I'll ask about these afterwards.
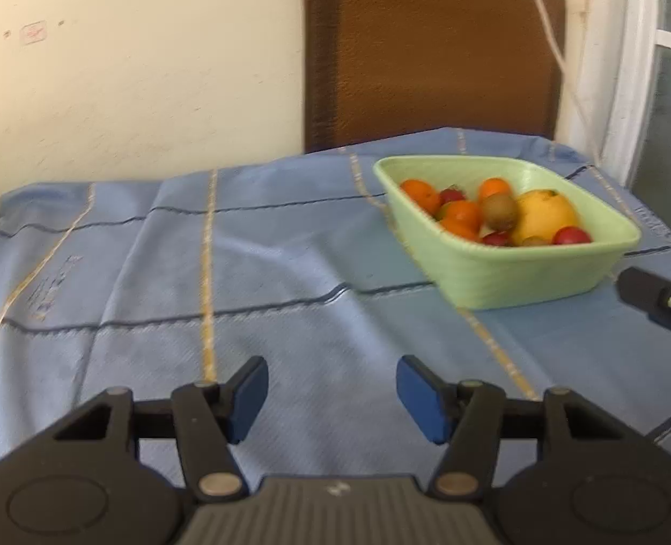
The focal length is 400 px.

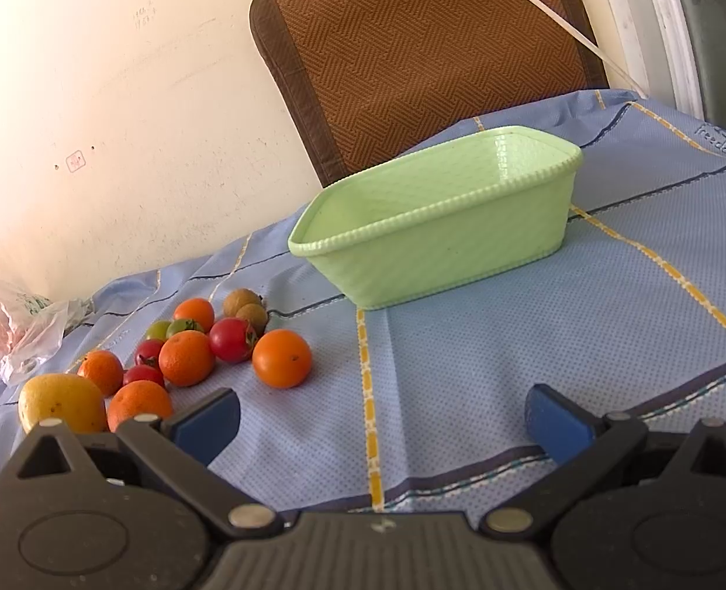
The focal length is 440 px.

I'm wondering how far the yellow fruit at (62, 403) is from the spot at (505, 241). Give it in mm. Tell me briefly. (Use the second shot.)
About 272 mm apart.

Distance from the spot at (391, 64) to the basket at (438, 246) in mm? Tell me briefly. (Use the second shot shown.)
Straight line: 323 mm.

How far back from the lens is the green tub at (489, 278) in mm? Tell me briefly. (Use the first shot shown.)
213 mm, roughly.

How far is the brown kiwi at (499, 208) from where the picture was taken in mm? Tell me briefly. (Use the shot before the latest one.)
Roughly 255 mm from the viewpoint.

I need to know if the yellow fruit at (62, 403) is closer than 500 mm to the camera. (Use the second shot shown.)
yes

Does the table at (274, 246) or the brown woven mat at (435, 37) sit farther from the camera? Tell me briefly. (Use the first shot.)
Looks like the brown woven mat.

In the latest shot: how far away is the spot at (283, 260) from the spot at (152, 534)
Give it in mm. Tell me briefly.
It's about 381 mm.

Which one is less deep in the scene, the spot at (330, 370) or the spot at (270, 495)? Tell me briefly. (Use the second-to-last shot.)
Should be the spot at (270, 495).

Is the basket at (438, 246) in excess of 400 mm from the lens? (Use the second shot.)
no

